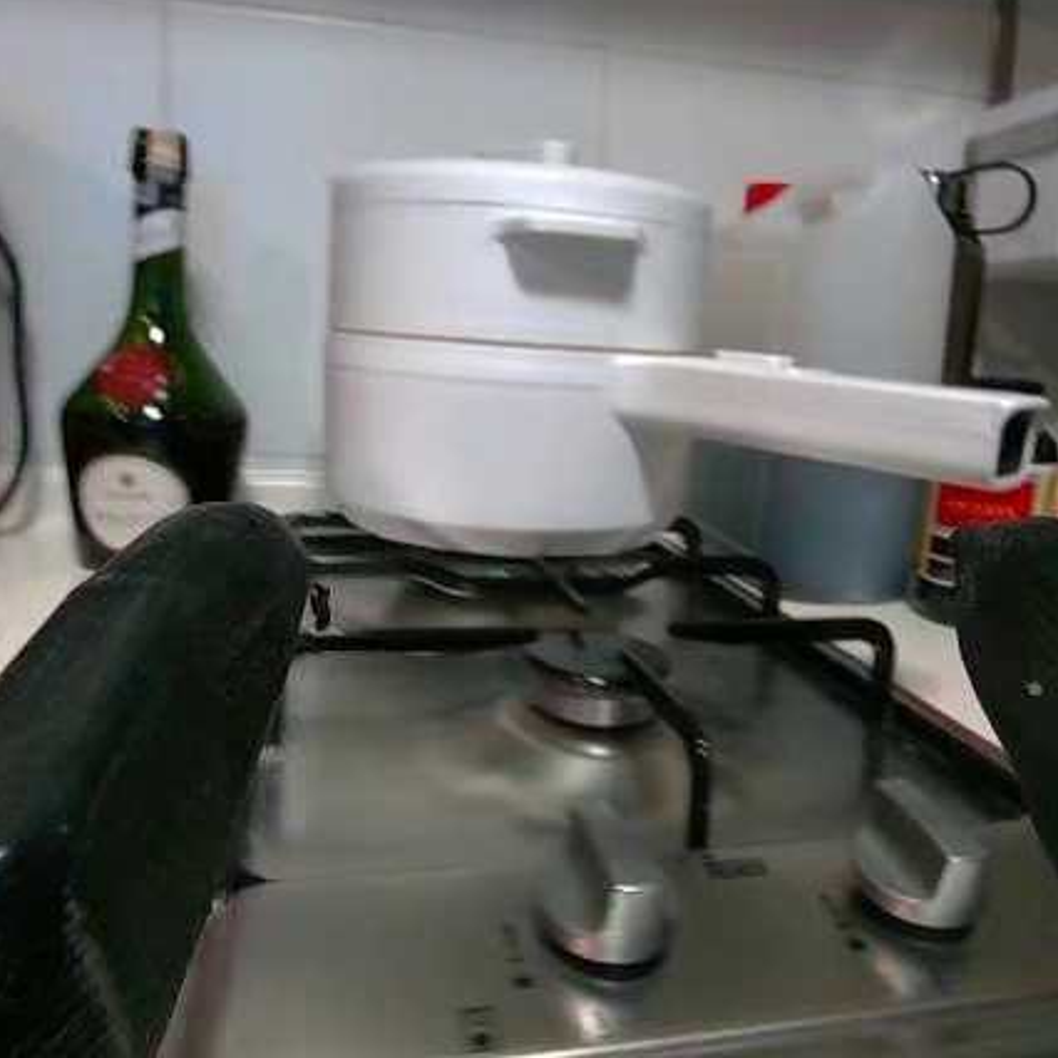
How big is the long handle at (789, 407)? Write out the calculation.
Real size ≈ 16.9 cm
Endpoints: (613, 380), (1027, 444)
Size in pixels = √((1027 − 613)² + (444 − 380)²) = 419 px
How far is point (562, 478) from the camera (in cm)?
43.8
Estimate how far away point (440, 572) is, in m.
0.45
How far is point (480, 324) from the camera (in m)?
0.43
